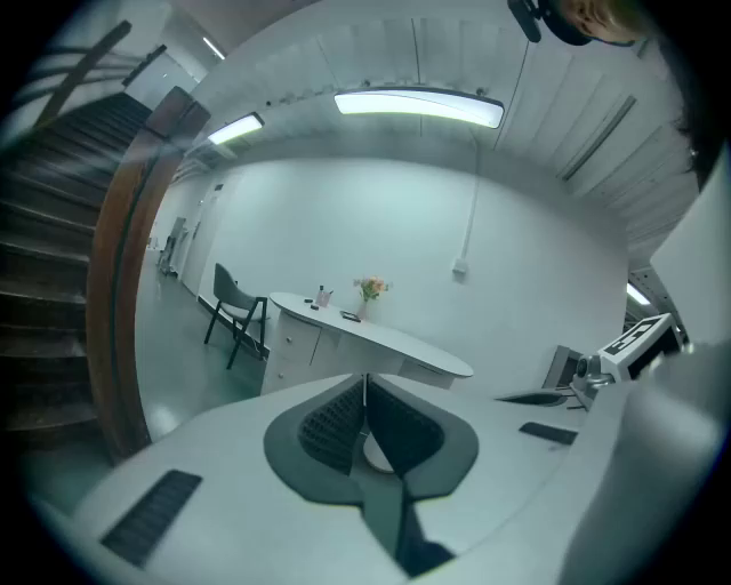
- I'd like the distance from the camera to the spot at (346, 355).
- 133 cm
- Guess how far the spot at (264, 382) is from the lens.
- 96 cm
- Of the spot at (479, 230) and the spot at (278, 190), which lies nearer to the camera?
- the spot at (479, 230)
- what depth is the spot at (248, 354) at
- 150 cm
